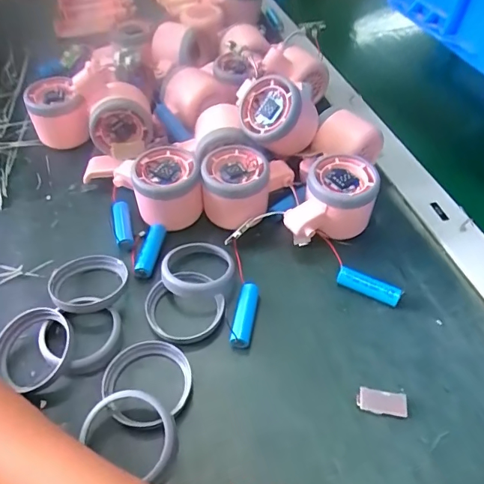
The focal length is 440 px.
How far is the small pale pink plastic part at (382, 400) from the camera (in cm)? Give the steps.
Opposite edges: (356, 398), (407, 407)
True size ≈ 3.5 cm
Size in the image = sqrt((407 - 356)^2 + (407 - 398)^2) = 52 px
Distance from the camera = focal length * true size / size in the image = 440 * 3.5 / 52 = 29.6 cm
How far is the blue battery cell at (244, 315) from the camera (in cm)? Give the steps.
Opposite edges: (251, 282), (237, 348)
True size ≈ 5.0 cm
Size in the image = sqrt((251 - 237)^2 + (348 - 282)^2) = 67 px
Distance from the camera = focal length * true size / size in the image = 440 * 5.0 / 67 = 32.8 cm
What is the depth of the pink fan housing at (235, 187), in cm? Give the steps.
Opposite edges: (235, 144), (235, 230)
True size ≈ 7.4 cm
Size in the image = 230 - 144 = 86 px
Distance from the camera = focal length * true size / size in the image = 440 * 7.4 / 86 = 37.9 cm
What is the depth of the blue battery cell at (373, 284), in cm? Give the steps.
Opposite edges: (338, 273), (400, 299)
True size ≈ 5.3 cm
Size in the image = sqrt((400 - 338)^2 + (299 - 273)^2) = 67 px
Distance from the camera = focal length * true size / size in the image = 440 * 5.3 / 67 = 34.8 cm
